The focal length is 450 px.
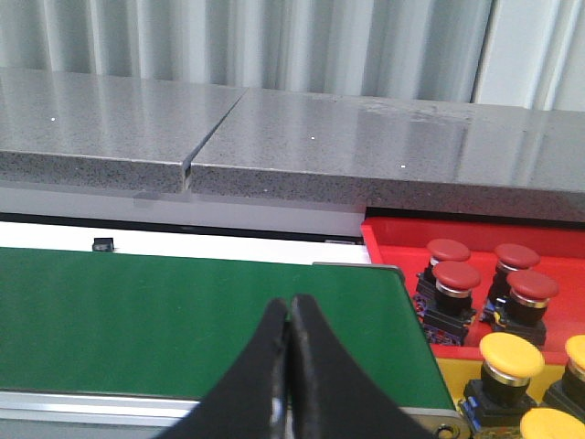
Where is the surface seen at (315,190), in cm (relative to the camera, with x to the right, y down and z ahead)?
(3.1, -2.2, 53.6)

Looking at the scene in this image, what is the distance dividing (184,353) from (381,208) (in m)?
0.347

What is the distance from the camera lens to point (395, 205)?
21.24 inches

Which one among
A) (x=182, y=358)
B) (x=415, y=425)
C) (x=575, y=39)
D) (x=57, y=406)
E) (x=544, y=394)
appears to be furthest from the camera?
(x=575, y=39)

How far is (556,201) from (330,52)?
720mm

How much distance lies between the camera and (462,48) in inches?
42.38

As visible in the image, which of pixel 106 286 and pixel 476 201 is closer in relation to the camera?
pixel 106 286

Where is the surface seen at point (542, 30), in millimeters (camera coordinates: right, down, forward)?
(566, -399, 1016)

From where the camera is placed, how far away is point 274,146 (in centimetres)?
61.9

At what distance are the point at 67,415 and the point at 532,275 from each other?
0.348m

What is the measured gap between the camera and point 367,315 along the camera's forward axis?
0.324 metres

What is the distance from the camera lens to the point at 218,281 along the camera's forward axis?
35.2 cm

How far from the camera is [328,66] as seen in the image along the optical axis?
3.672ft

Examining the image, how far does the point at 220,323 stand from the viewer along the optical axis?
1.004ft

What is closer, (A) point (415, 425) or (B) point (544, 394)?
(A) point (415, 425)

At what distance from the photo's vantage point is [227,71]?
1146mm

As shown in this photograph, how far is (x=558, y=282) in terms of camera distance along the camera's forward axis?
512 mm

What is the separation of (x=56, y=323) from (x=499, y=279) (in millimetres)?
366

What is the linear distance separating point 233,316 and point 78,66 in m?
1.056

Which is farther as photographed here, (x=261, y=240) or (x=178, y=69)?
(x=178, y=69)

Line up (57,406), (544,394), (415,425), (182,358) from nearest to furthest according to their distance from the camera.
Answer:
(415,425)
(57,406)
(182,358)
(544,394)

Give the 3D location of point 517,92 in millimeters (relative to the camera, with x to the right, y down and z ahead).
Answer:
(543, -276, 1079)

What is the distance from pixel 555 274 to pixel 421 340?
0.314m
